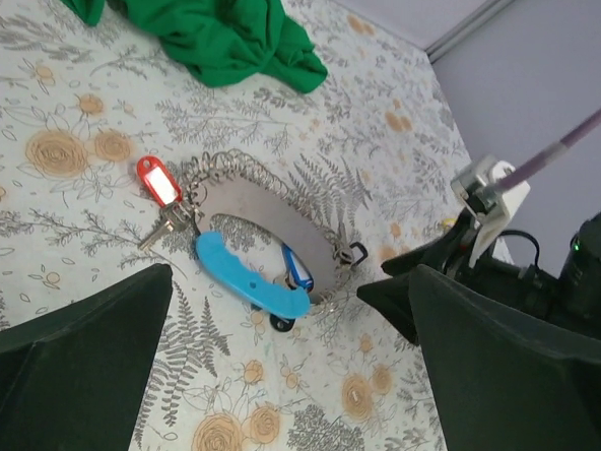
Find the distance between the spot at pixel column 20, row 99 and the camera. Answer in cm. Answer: I'd estimate 27.8cm.
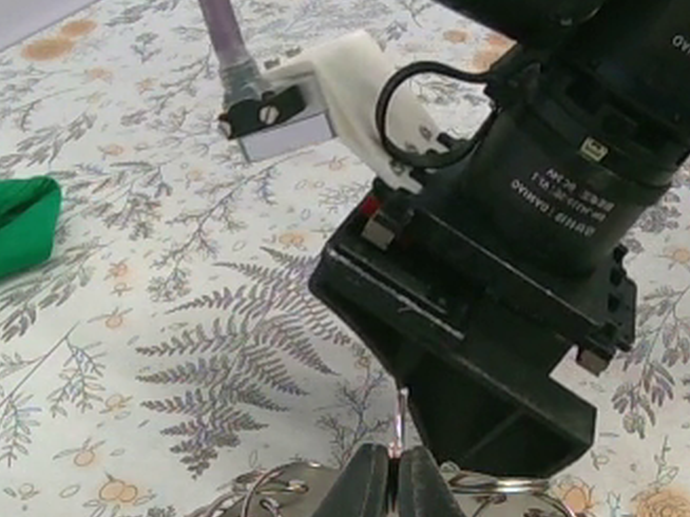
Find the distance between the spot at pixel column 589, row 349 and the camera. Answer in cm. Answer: I'd estimate 24.8cm.
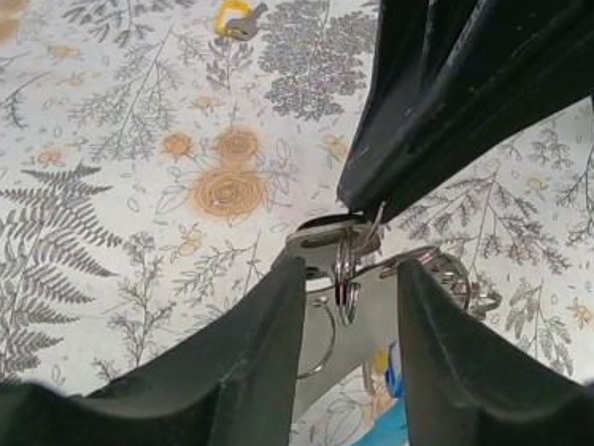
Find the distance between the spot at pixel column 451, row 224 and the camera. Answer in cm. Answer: I'd estimate 36.3cm.
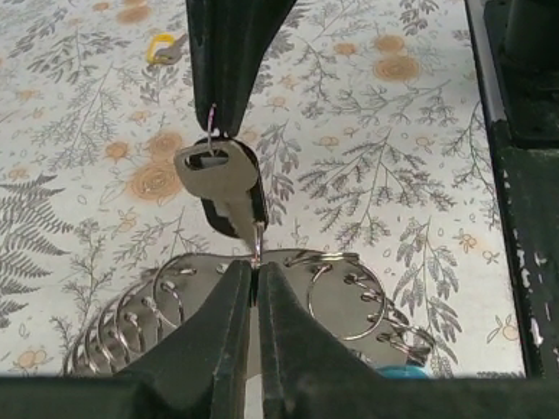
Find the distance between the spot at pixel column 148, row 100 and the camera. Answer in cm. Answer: I'd estimate 48.3cm.
